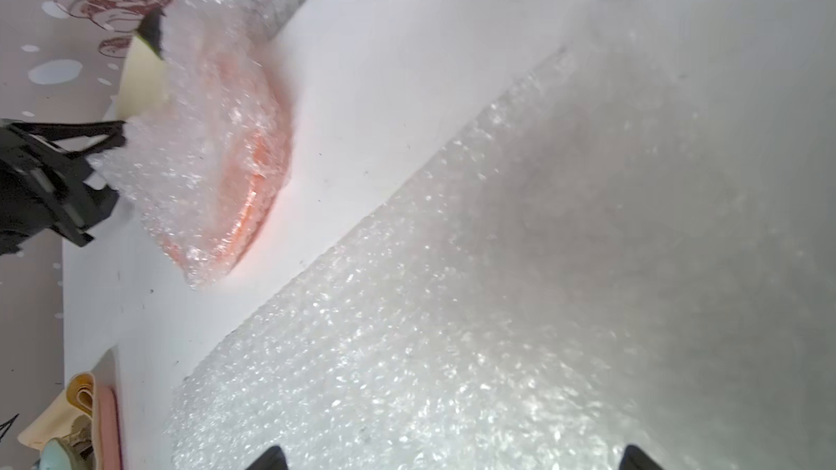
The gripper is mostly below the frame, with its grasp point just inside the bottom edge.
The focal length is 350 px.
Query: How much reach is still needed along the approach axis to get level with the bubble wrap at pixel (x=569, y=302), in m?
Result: That'd be 0.055 metres.
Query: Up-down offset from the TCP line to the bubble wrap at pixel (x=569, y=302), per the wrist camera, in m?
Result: Roughly 0.014 metres up.
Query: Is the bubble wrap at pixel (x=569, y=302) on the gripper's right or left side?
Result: Looks like right.
